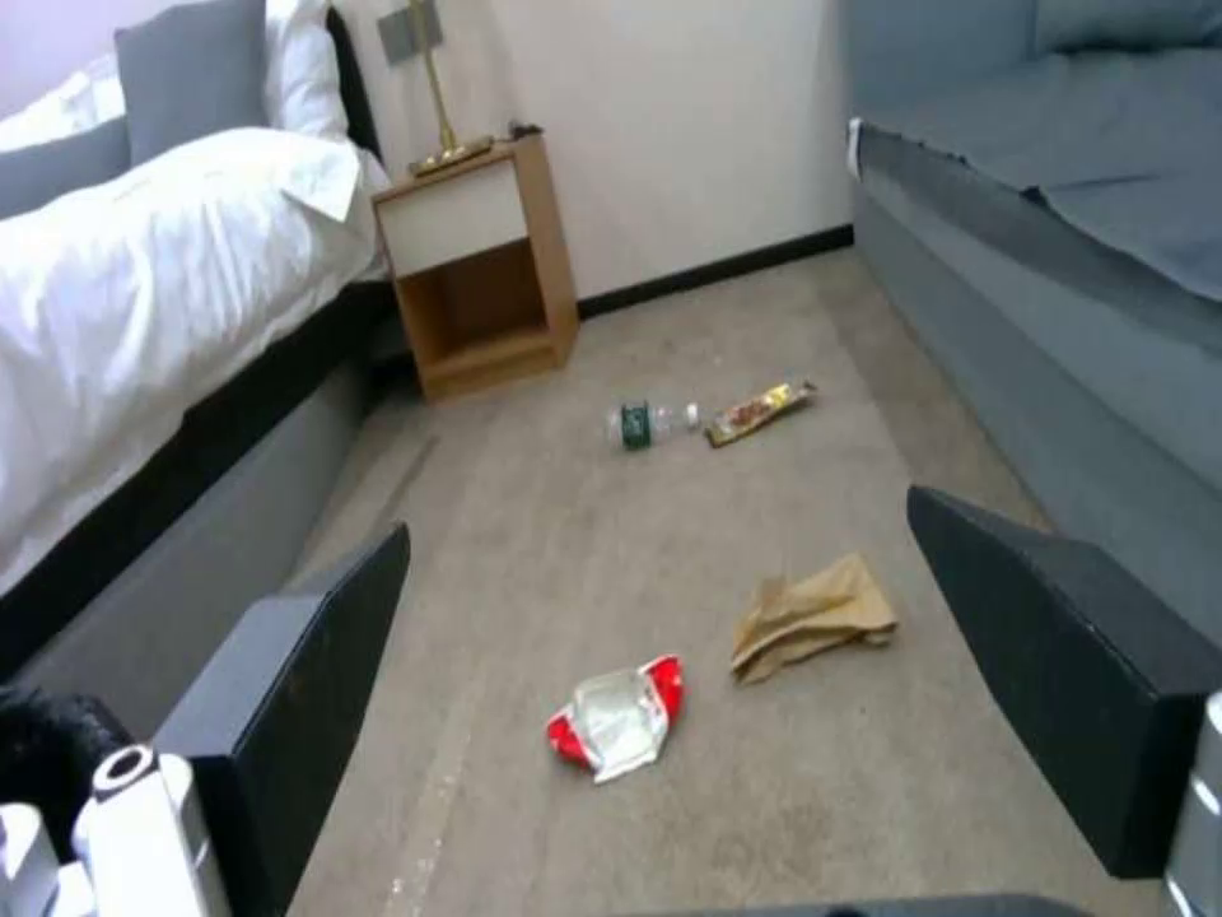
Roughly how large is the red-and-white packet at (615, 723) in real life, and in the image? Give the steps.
Actual span ~ 14.7 cm
Edge pixels: (552, 745), (681, 702)
Apparent span = sqrt((681 - 552)**2 + (745 - 702)**2) = 136 px
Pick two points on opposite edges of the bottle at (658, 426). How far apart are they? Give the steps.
Actual span ~ 18.0 cm
Edge pixels: (606, 426), (699, 426)
Apparent span = 699 - 606 = 93 px
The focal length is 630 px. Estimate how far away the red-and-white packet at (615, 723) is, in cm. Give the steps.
Depth = focal length * actual span / apparent span = 630 * 14.7 / 136 = 68.1 cm
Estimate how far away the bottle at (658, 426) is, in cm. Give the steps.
Depth = focal length * actual span / apparent span = 630 * 18.0 / 93 = 121.9 cm
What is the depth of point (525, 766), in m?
0.71
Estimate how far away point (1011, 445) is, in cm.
84.2
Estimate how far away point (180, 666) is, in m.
0.96
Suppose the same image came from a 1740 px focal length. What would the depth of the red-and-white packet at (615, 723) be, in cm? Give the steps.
Depth = focal length * actual span / apparent span = 1740 * 14.7 / 136 = 188.1 cm
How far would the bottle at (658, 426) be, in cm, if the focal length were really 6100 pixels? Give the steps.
Depth = focal length * actual span / apparent span = 6100 * 18.0 / 93 = 1180.6 cm
